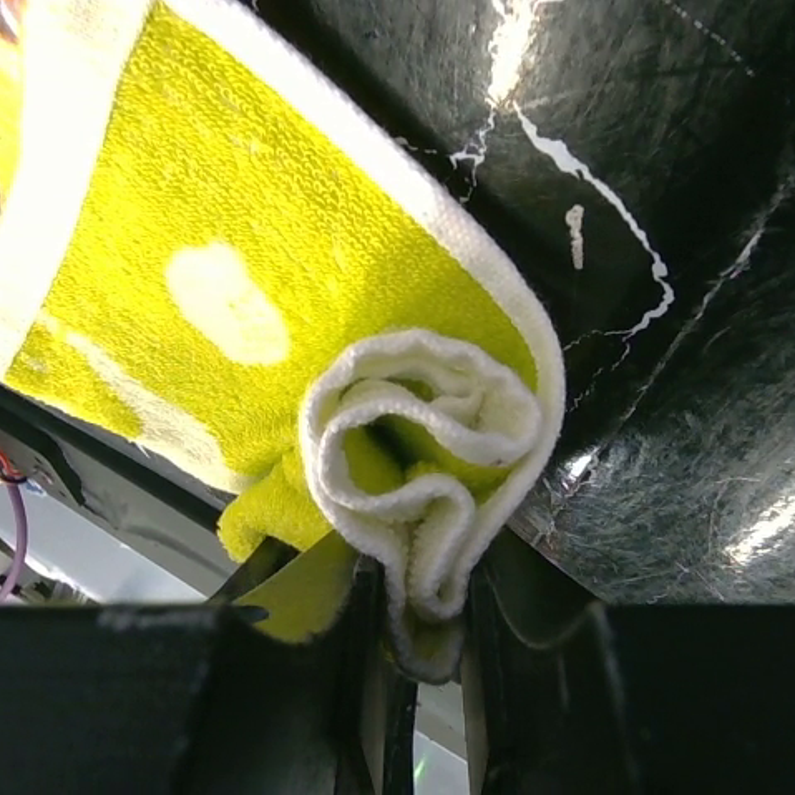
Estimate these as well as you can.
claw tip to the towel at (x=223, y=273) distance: 6.4 cm
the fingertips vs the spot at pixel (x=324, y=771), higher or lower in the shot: higher
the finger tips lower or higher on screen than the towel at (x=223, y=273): lower
